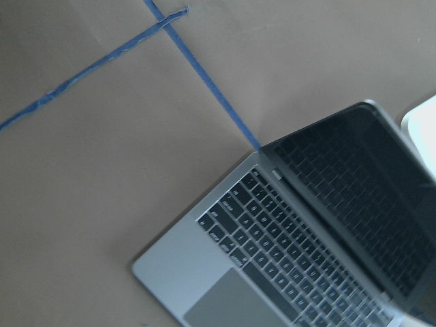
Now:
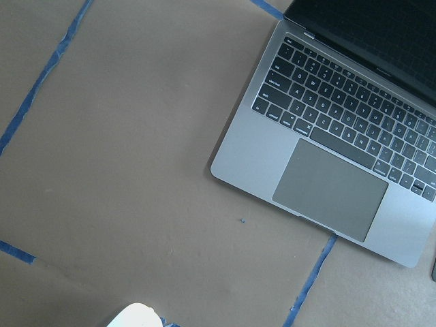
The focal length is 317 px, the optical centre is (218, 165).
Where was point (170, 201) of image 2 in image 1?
[80, 281]
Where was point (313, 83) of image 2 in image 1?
[263, 219]
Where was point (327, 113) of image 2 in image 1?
[267, 253]
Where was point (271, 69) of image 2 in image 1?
[229, 192]
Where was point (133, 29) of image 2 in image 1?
[118, 109]
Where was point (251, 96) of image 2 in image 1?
[201, 210]
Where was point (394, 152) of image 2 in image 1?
[319, 314]
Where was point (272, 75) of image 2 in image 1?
[227, 198]
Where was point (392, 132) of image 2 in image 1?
[324, 294]
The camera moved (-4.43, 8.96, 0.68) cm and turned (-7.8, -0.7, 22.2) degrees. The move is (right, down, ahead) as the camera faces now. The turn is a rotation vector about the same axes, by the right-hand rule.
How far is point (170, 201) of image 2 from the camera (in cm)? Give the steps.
Match in image 1: (80, 281)
Lens distortion: small
With the camera's turn undone = (80, 281) rotated by (7.8, 0.7, -22.2) degrees = (134, 275)
Disparity in y = 275 - 201 = 74 px
Pixels from centre = 275 - 165 = 110 px
Depth = (focal length × move down - pixels from centre × move ahead) / disparity = (317 × 8.96 - 110 × 0.68) / 74 = (2840.32 - 74.8) / 74 = 2765.52 / 74 = 37.4 cm
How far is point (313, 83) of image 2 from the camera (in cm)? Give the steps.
Match in image 1: (263, 219)
Lens distortion: small
With the camera's turn undone = (263, 219) rotated by (7.8, 0.7, -22.2) degrees = (275, 155)
Disparity in y = 155 - 83 = 72 px
Pixels from centre = 155 - 165 = -10 px
Depth = (focal length × move down - pixels from centre × move ahead) / disparity = (317 × 8.96 - (-10) × 0.68) / 72 = (2840.32 - (-6.8)) / 72 = 2847.12 / 72 = 39.5 cm
